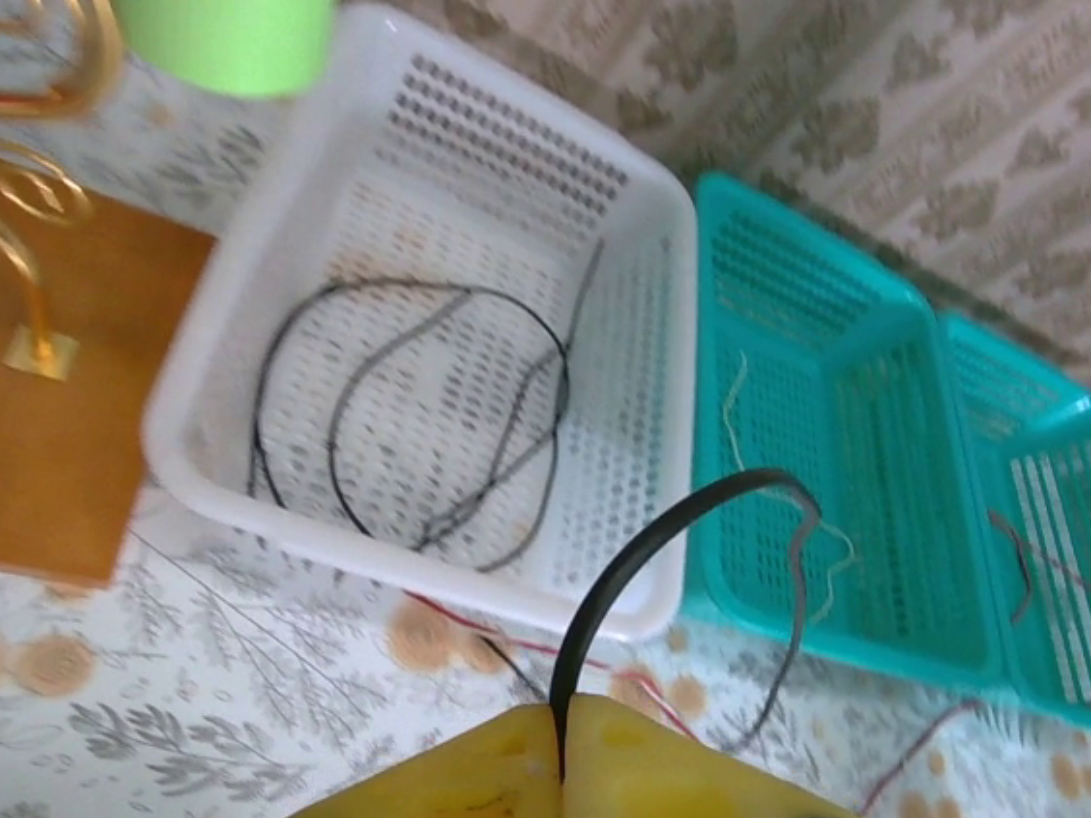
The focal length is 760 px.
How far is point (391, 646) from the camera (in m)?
0.416
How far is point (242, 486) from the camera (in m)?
0.403
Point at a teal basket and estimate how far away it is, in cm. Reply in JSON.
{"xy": [1049, 463], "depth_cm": 77.5}
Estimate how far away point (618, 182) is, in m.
0.537
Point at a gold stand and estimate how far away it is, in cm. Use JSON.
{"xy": [33, 463], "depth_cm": 35.0}
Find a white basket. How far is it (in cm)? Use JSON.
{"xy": [424, 165], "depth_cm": 53.1}
